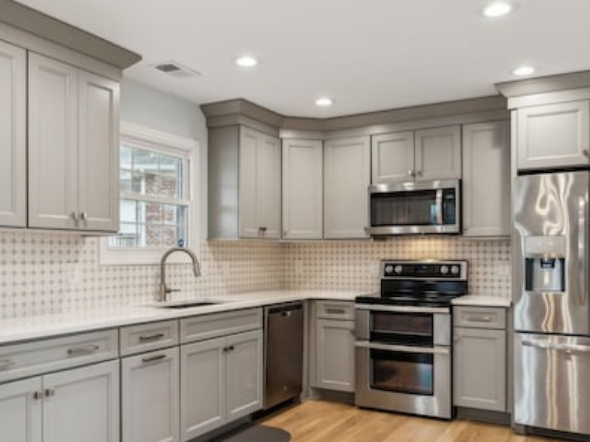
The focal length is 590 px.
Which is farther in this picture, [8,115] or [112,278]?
[112,278]

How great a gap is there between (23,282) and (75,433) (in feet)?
3.05

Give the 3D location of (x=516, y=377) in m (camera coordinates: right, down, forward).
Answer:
(1.49, 1.06, 3.92)

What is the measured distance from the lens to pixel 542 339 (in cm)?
383

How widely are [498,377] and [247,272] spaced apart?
222 centimetres

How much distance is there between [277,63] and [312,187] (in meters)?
1.63

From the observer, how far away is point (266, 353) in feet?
13.8

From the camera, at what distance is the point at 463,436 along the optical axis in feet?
12.6

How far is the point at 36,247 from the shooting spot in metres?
3.26

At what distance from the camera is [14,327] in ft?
8.50

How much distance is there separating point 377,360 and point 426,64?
218 cm

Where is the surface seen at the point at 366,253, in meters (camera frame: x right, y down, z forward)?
(0.65, 0.29, 5.30)

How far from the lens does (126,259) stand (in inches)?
153

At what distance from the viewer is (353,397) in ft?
15.3

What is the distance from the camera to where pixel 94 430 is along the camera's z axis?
9.11 ft

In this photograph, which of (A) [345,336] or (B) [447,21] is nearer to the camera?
(B) [447,21]

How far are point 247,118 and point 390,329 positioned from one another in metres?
1.97

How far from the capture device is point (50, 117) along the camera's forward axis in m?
3.01

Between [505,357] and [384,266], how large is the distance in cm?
134

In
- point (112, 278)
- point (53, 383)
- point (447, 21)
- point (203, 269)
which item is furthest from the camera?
point (203, 269)

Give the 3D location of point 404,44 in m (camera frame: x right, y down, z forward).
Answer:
(0.61, -0.98, 3.36)

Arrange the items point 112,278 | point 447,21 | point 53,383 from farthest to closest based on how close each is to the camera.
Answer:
point 112,278, point 447,21, point 53,383

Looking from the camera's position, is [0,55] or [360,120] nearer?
[0,55]
